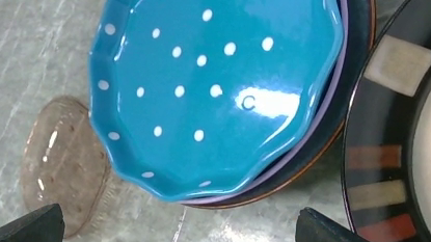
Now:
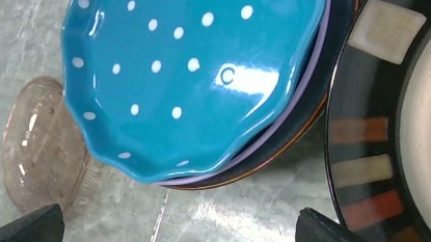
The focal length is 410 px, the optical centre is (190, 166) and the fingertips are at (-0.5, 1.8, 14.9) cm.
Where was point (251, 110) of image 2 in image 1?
[272, 135]
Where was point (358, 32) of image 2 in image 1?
[374, 66]
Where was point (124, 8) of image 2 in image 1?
[148, 36]
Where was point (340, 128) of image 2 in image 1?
[356, 154]
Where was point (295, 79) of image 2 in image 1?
[314, 108]
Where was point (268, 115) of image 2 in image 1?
[289, 141]
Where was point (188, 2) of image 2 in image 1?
[211, 32]
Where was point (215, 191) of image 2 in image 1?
[232, 210]
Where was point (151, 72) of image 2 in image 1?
[174, 96]
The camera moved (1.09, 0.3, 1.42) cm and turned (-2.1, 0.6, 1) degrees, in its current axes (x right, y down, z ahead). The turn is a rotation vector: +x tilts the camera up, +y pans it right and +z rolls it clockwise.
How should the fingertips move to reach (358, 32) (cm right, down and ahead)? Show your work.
Same point in image 1: (374, 66)
Lens distortion: small
With the camera's turn undone = (374, 66) rotated by (2.1, -0.6, -1) degrees = (369, 47)
Parallax in y = 47 - 32 = 15 px
Pixels from centre = 47 - 166 = -119 px
Depth = (focal length · move down - pixels from centre · move ahead) / parallax = (410 · 0.3 - (-119) · 1.42) / 15 = (123 - (-168.98)) / 15 = 291.98 / 15 = 19.5 cm
Right of the camera = (x - centre x) · depth / focal length = (358 - 190) · 19.5 / 410 = 8.0 cm
Down from the camera = (y - centre y) · depth / focal length = (32 - 166) · 19.5 / 410 = -6.4 cm
Offset = (right, down, depth) - fingertips = (8.0, -6.4, 19.5) - (-0.5, 1.8, 14.9) = (8.5, -8.2, 4.6) cm
Would the fingertips close on that exact spot? no
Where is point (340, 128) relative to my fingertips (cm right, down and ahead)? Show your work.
Same point in image 1: (356, 154)
Lens distortion: small
With the camera's turn undone = (356, 154) rotated by (2.1, -0.6, -1) degrees = (351, 136)
Parallax in x = 351 - 340 = 11 px
Pixels from centre = 351 - 190 = 161 px
Depth = (focal length · move right - pixels from centre · move ahead) / parallax = (410 · 1.09 - 161 · 1.42) / 11 = (446.9 - 228.62) / 11 = 218.28 / 11 = 19.8 cm
Right of the camera = (x - centre x) · depth / focal length = (340 - 190) · 19.8 / 410 = 7.2 cm
Down from the camera = (y - centre y) · depth / focal length = (128 - 166) · 19.8 / 410 = -1.8 cm
Offset = (right, down, depth) - fingertips = (7.2, -1.8, 19.8) - (-0.5, 1.8, 14.9) = (7.7, -3.6, 4.9) cm
Would the fingertips close on that exact spot? no
